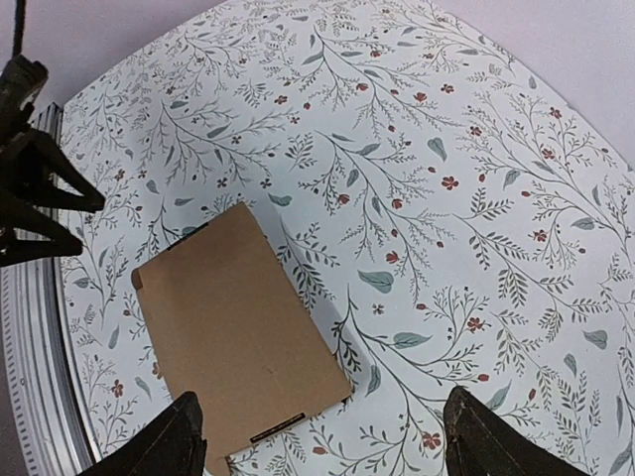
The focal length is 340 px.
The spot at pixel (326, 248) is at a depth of 31.9cm.
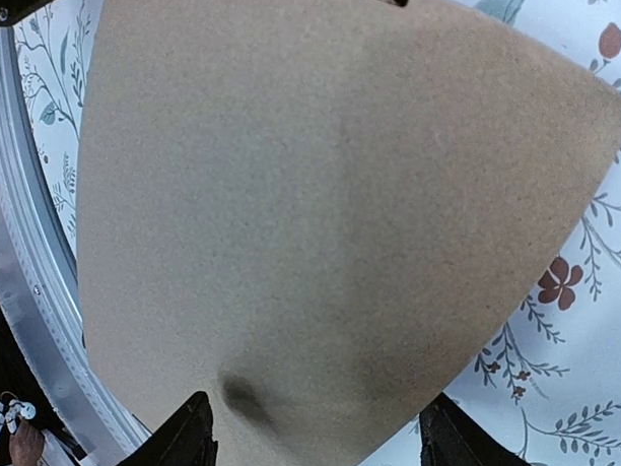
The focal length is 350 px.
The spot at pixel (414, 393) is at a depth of 6.6cm.
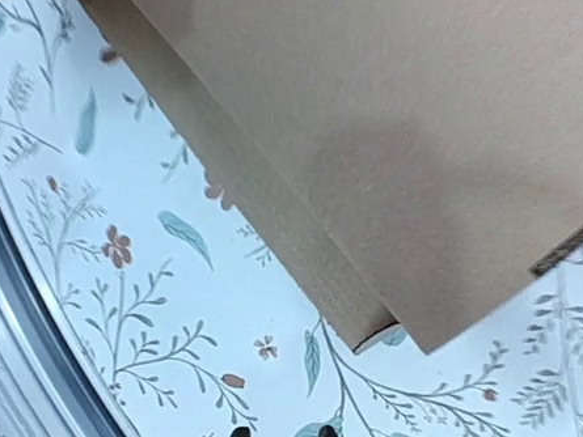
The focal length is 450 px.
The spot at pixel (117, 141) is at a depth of 18.2cm.
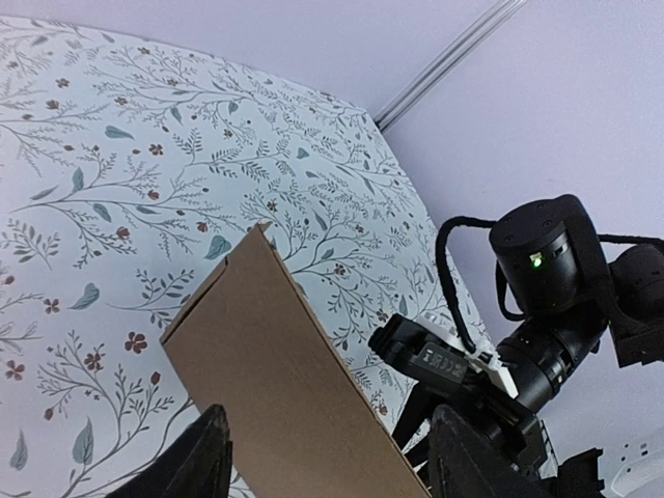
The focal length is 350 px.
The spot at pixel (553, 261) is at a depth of 18.3cm.
